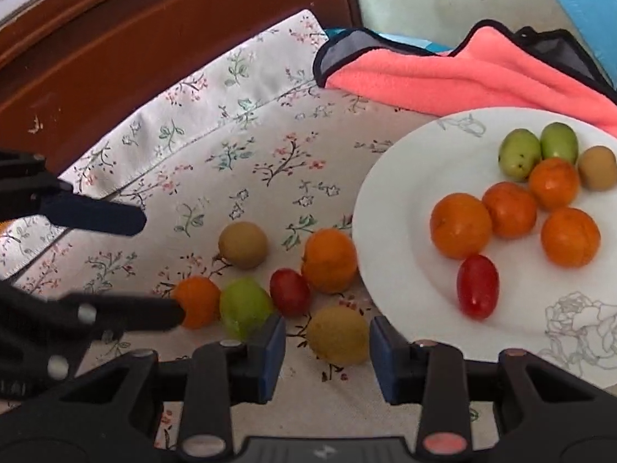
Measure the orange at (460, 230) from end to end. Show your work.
True size ≈ 3.3 cm
Edges: (460, 193), (460, 259)
Size in the image = 259 - 193 = 66 px
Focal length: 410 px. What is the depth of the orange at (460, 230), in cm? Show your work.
Depth = focal length × true size / size in the image = 410 × 3.3 / 66 = 20.5 cm
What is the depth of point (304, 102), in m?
0.36
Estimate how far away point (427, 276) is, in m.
0.20
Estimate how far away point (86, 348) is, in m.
0.12
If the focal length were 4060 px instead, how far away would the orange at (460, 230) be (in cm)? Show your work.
Depth = focal length × true size / size in the image = 4060 × 3.3 / 66 = 203.0 cm
